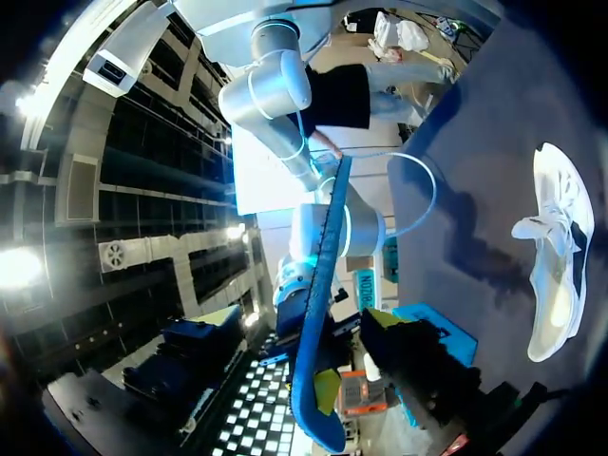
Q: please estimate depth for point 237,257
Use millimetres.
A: about 6721 millimetres
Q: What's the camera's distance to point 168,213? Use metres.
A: about 4.07 metres
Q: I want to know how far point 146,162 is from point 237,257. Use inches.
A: about 172 inches
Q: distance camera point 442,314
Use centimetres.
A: about 50 centimetres
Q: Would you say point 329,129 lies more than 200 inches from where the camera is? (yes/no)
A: no
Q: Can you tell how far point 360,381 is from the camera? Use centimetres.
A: about 240 centimetres
